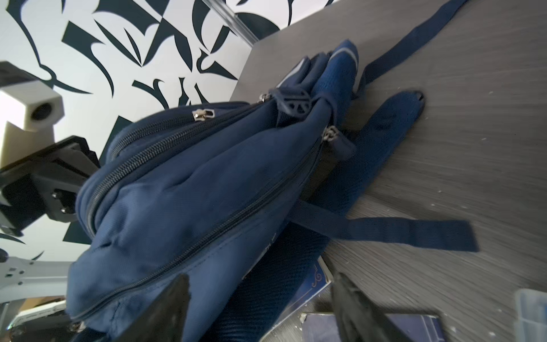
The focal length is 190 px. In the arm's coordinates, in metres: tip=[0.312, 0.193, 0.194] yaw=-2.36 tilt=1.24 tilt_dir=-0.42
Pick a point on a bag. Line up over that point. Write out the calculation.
Bag: pixel (192, 192)
Spot straight below the gripper: (388, 297)
Gap right in the picture ≈ -0.052 m
Gap up in the picture ≈ 0.060 m
Picture right, in the arm's axes = (cos(yaw), sin(yaw)) = (cos(-2.36), sin(-2.36)) = (-0.710, -0.704)
Picture up, in the arm's axes = (-sin(yaw), cos(yaw)) = (0.704, -0.710)
Move = gap right * picture right + gap up * picture up = -0.052 * (-0.710, -0.704) + 0.060 * (0.704, -0.710) = (0.079, -0.006) m
Goal = tip + move = (0.312, 0.193) + (0.079, -0.006) = (0.391, 0.187) m
Length of the move = sqrt(0.079^2 + (-0.006)^2) = 0.079 m
Lined up to begin with (within 0.02 m)? 0.079 >= 0.02, so no
